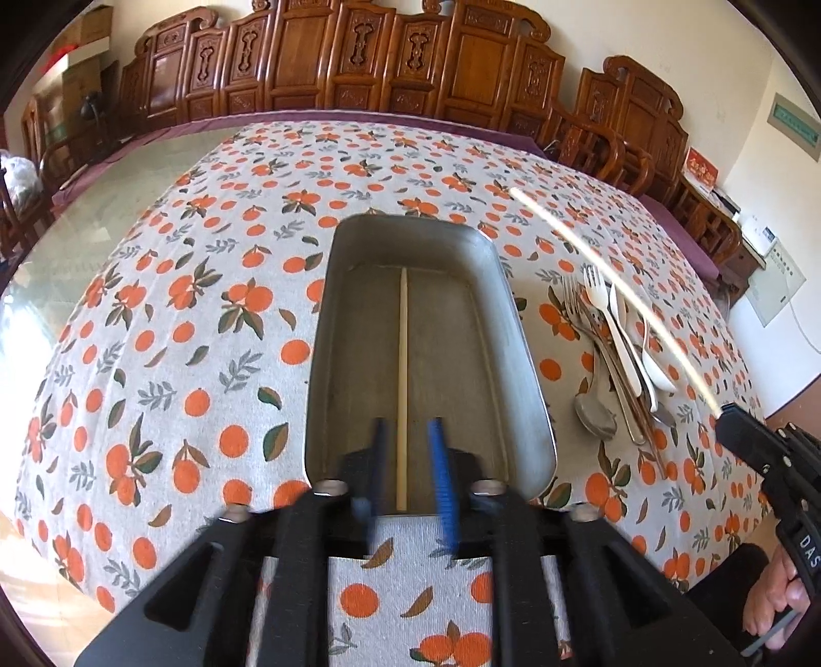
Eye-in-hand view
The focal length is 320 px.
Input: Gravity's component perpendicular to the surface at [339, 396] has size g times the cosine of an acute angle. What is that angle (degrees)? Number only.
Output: 5
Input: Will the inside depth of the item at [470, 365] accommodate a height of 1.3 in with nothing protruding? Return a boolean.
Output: true
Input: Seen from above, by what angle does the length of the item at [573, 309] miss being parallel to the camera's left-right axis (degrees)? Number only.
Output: 83
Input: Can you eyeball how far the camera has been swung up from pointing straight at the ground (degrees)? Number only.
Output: 38
